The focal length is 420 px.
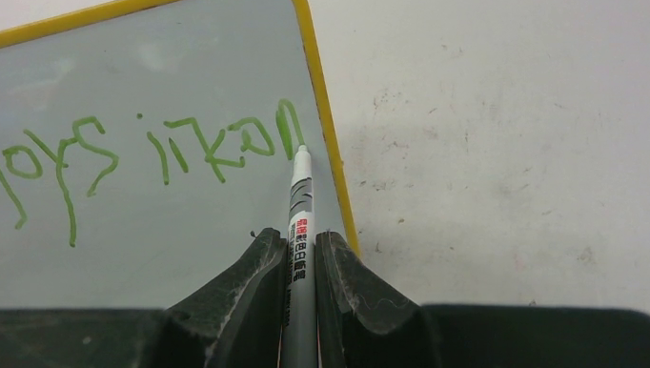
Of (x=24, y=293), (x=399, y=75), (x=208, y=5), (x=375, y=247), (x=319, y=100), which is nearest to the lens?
(x=208, y=5)

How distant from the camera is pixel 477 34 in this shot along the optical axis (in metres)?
0.420

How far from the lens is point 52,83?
0.175 metres

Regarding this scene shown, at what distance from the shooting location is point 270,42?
0.576ft

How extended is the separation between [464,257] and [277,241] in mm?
219

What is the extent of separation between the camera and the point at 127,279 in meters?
0.241

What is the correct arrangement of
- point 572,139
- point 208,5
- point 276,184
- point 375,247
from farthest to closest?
point 572,139 > point 375,247 > point 276,184 > point 208,5

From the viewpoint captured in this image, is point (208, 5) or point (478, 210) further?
point (478, 210)

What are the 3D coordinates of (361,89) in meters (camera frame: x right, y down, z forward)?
(0.035, -0.092, 0.402)

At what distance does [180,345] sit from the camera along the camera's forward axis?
0.034m

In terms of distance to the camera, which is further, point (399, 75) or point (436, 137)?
point (399, 75)

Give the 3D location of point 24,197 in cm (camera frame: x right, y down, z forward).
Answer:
(-15.4, 0.7, 20.4)

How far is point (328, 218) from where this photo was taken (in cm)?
23.0

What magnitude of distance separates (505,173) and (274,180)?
0.692 feet

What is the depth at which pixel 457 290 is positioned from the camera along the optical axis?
0.965 feet

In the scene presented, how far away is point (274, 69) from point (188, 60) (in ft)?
0.122

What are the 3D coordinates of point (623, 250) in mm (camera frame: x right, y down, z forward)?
(210, 47, 295)

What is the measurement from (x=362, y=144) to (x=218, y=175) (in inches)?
7.26

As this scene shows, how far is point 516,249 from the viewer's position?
304 mm

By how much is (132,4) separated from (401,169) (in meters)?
0.242

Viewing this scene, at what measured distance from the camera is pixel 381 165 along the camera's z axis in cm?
35.5

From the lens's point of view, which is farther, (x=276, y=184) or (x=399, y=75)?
(x=399, y=75)

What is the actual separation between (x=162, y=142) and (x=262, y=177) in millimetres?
52
